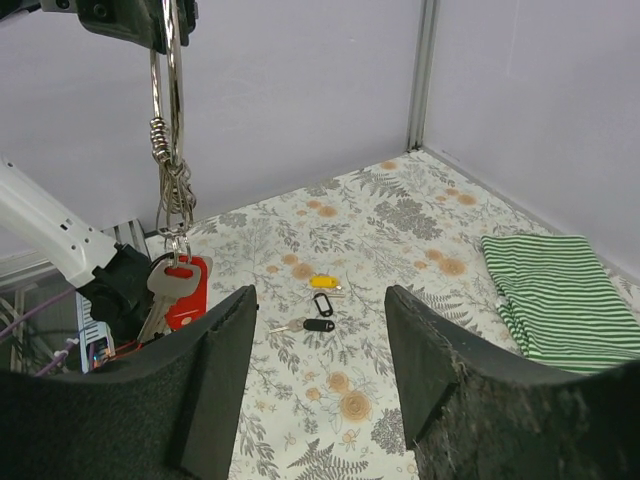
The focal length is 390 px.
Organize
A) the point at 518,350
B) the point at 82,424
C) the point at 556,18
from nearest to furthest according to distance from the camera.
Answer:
the point at 82,424 → the point at 518,350 → the point at 556,18

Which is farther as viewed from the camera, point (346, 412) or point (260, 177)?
point (260, 177)

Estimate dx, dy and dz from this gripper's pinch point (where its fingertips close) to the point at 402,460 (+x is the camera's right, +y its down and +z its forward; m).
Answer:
(0.094, 0.235, 0.307)

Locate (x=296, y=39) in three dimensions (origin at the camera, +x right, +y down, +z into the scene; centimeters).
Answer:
(-5.4, -40.8, 77.3)

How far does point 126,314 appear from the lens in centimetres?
53.5

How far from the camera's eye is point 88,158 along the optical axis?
0.717 m

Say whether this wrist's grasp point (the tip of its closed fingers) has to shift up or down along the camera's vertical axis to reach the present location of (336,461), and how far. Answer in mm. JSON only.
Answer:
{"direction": "down", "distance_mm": 237}

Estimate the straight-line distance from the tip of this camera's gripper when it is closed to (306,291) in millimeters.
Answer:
517

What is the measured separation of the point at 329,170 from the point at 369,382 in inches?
23.88

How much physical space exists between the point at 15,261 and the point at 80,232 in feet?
1.274

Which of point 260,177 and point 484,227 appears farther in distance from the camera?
point 260,177

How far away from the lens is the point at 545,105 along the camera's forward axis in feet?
2.345

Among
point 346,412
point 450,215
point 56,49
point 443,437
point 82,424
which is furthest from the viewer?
point 450,215

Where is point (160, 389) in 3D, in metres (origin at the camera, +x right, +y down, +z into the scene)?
(-0.027, 0.024, 0.065)

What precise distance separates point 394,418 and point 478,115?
2.212ft

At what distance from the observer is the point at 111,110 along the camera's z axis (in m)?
0.690

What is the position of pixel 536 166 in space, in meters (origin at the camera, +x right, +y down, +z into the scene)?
(0.427, -0.156, 0.778)

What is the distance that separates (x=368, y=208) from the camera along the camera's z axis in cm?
83.4

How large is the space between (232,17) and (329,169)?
415mm

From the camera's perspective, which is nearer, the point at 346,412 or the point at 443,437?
the point at 443,437

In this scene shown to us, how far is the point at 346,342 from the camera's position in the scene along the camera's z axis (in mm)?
584

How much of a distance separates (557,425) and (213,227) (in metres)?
0.799

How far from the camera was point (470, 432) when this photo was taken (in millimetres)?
67

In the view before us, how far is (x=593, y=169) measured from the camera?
2.228 ft

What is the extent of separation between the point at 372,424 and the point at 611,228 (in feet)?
1.814

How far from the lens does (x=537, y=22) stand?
0.676 metres

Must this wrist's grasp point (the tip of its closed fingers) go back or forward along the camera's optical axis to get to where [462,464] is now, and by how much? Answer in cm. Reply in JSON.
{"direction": "back", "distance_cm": 7.7}
